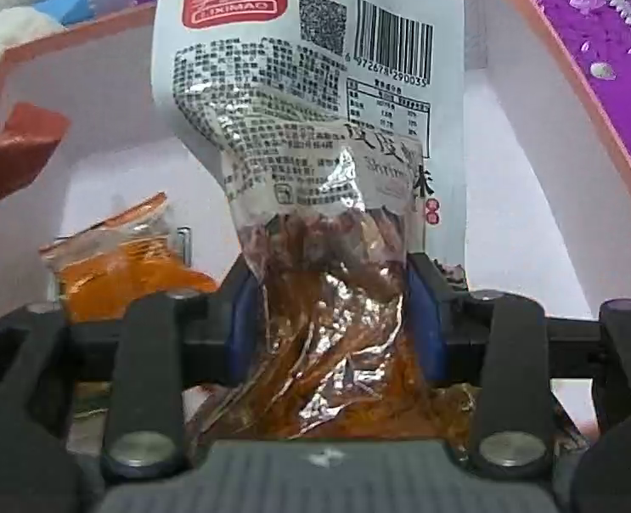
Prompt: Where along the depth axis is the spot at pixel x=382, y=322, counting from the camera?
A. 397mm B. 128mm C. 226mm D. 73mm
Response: B. 128mm

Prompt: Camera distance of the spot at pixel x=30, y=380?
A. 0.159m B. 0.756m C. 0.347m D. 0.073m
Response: D. 0.073m

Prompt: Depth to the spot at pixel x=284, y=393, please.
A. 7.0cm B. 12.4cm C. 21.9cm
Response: B. 12.4cm

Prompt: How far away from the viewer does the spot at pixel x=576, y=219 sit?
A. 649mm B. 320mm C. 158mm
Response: B. 320mm

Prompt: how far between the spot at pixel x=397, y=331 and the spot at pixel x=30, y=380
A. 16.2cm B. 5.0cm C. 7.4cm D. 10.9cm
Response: C. 7.4cm

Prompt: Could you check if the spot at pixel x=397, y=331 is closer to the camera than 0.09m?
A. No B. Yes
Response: A. No

